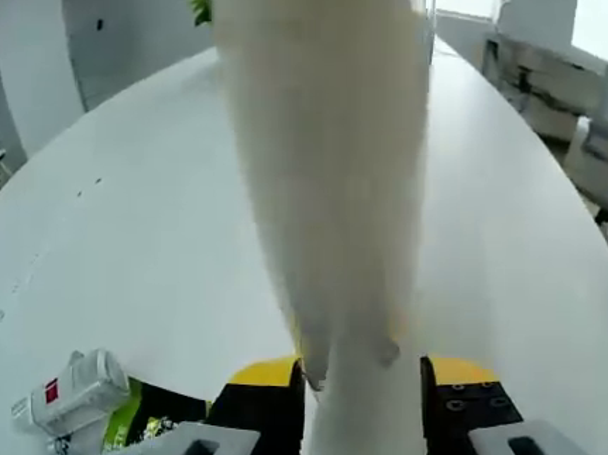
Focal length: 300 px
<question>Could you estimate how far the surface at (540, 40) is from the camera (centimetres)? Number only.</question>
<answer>122.7</answer>
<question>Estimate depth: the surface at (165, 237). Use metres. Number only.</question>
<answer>0.240</answer>
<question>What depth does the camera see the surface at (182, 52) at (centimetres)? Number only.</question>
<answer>204.2</answer>
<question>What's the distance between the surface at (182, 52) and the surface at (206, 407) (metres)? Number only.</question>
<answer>2.652</answer>
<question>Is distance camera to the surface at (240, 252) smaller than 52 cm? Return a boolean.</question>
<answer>true</answer>
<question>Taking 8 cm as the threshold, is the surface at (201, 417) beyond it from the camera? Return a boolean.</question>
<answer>true</answer>
